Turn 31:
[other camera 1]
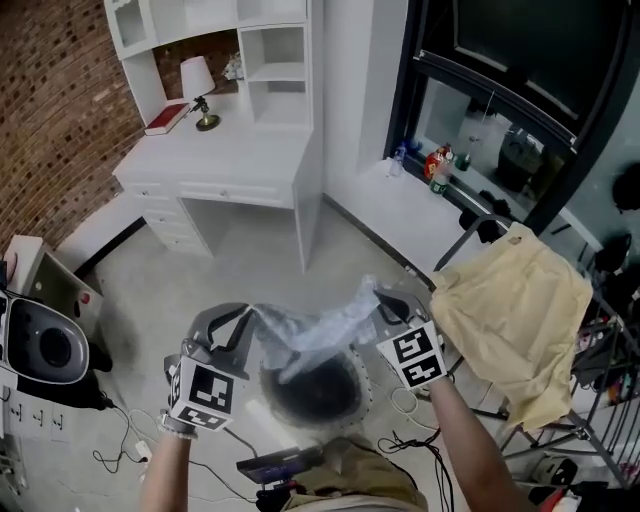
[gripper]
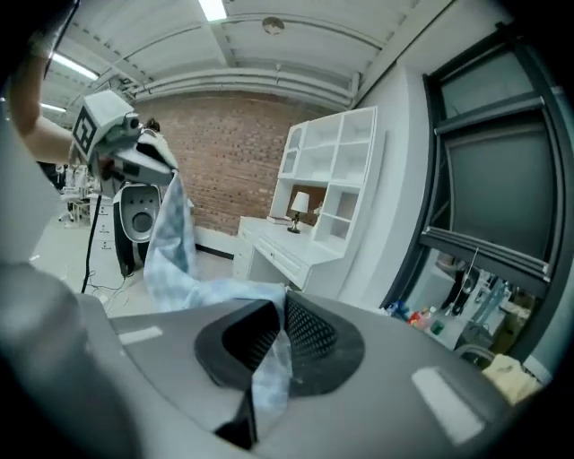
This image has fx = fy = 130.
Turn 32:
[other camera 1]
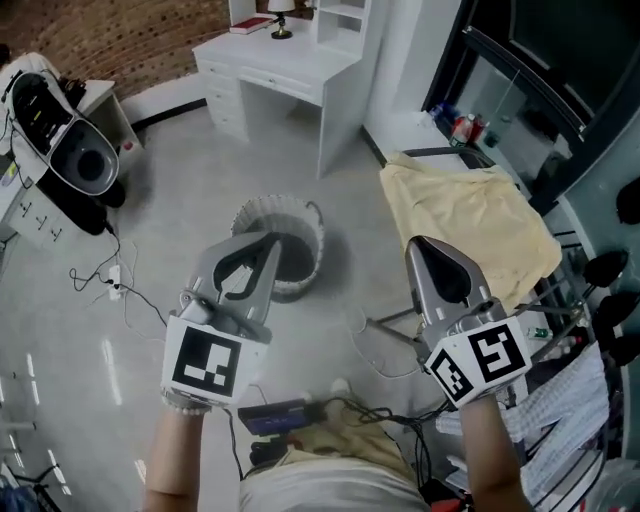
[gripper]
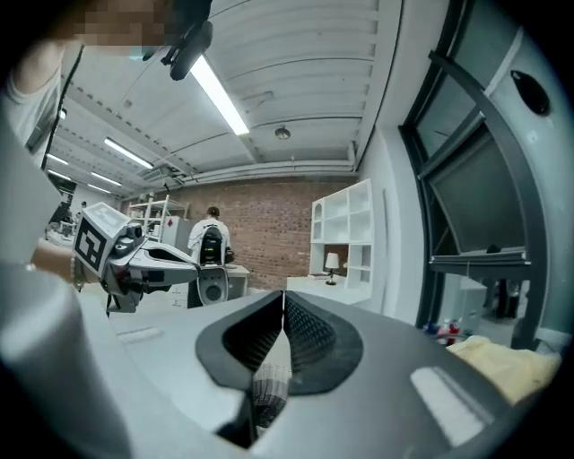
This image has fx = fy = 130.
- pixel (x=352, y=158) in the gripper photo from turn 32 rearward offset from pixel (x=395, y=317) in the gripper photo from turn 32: 39.8in.
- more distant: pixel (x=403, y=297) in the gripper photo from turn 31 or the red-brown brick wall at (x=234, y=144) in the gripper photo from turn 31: The red-brown brick wall at (x=234, y=144) in the gripper photo from turn 31.
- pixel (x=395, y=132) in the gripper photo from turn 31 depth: 29.2in.
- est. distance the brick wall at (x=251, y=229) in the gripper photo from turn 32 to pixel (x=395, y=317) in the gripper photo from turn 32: 94.3in.
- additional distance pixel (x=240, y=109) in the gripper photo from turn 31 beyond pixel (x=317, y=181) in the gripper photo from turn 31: 17.0in.
